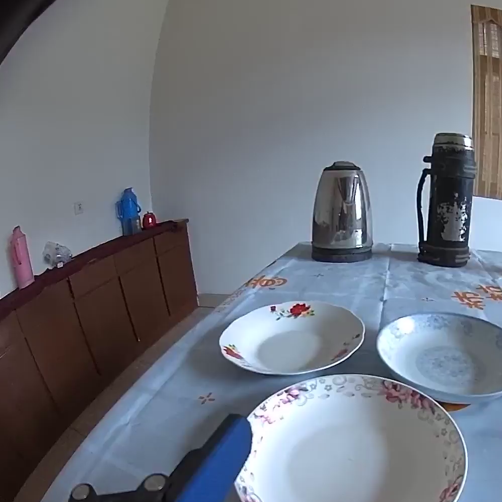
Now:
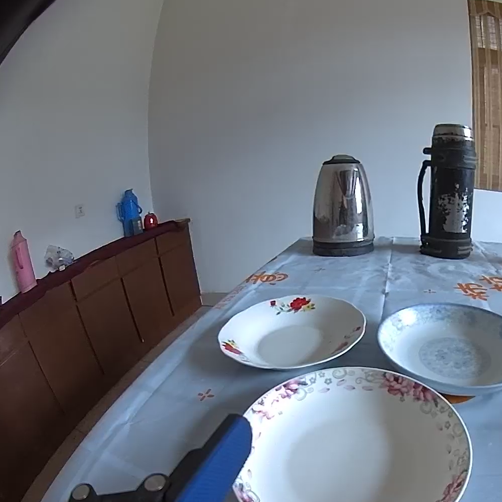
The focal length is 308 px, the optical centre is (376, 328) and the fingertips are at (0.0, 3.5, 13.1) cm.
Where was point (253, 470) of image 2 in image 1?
[255, 473]
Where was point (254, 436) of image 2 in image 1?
[255, 439]
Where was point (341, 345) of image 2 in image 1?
[341, 352]
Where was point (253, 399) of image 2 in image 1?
[255, 404]
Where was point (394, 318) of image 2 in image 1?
[392, 326]
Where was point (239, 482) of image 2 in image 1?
[242, 484]
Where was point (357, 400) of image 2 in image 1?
[356, 406]
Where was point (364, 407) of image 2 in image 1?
[363, 413]
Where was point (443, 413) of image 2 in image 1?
[439, 420]
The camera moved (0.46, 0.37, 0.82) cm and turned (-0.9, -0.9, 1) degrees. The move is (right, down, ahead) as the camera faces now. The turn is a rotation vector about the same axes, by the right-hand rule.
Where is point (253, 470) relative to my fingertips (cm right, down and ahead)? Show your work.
In image 1: (255, 473)
Lens distortion: too large to triangulate
Depth ≈ 19.4 cm
Right of the camera ≈ -9.0 cm
Down from the camera ≈ 10.3 cm
From the fingertips = (right, down, depth) − fingertips = (-9.0, 10.3, 19.4) − (0.0, 3.5, 13.1) = (-9.0, 6.8, 6.3) cm
Between the fingers? no
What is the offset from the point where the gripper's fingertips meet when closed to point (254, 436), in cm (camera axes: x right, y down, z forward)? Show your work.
In image 1: (255, 439)
Lens distortion: too large to triangulate
Depth ≈ 22.0 cm
Right of the camera ≈ -9.7 cm
Down from the camera ≈ 8.6 cm
From the fingertips = (right, down, depth) − fingertips = (-9.7, 8.6, 22.0) − (0.0, 3.5, 13.1) = (-9.7, 5.1, 8.9) cm
Between the fingers? no
